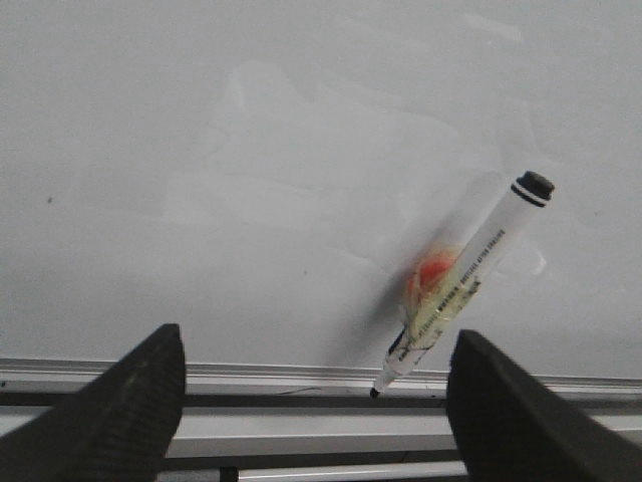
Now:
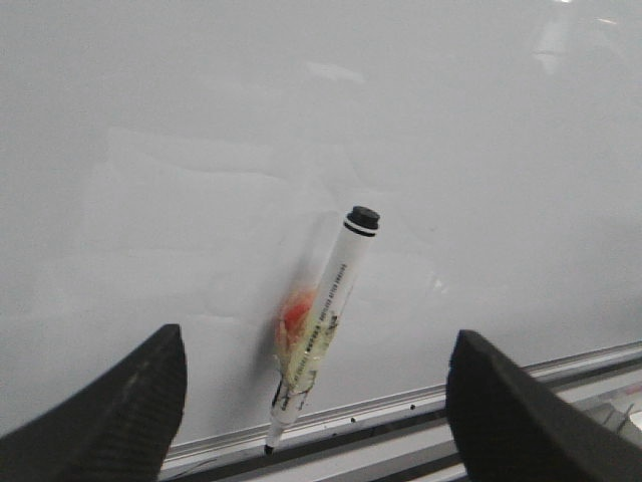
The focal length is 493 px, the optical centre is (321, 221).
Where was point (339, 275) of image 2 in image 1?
[494, 241]
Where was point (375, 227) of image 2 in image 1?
[547, 198]
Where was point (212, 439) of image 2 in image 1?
[322, 369]
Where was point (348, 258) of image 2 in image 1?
[508, 225]
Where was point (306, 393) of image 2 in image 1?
[426, 350]
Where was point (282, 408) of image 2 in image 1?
[399, 358]
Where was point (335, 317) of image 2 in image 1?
[477, 283]
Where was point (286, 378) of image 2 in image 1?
[410, 330]
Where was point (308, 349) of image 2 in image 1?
[440, 309]
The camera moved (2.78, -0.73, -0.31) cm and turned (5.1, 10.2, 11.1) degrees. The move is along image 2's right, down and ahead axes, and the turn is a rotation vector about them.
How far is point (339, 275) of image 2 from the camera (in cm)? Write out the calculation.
In image 1: (494, 241)
Lens distortion: small
With the camera's turn undone = (494, 241) rotated by (-5.1, -10.2, -11.1) degrees = (406, 259)
Disparity in x = 406 - 339 = 67 px
Pixels from centre = 406 - 321 = 85 px
Depth = (focal length * move right - pixels from centre * move ahead) / disparity = (493 * 2.78 - 85 * (-0.31)) / 67 = (1370.54 - (-26.35)) / 67 = 1396.89 / 67 = 20.8 cm
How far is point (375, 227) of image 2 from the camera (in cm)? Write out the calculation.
In image 1: (547, 198)
Lens distortion: small
With the camera's turn undone = (547, 198) rotated by (-5.1, -10.2, -11.1) degrees = (444, 210)
Disparity in x = 444 - 375 = 69 px
Pixels from centre = 444 - 321 = 123 px
Depth = (focal length * move right - pixels from centre * move ahead) / disparity = (493 * 2.78 - 123 * (-0.31)) / 69 = (1370.54 - (-38.13)) / 69 = 1408.67 / 69 = 20.4 cm
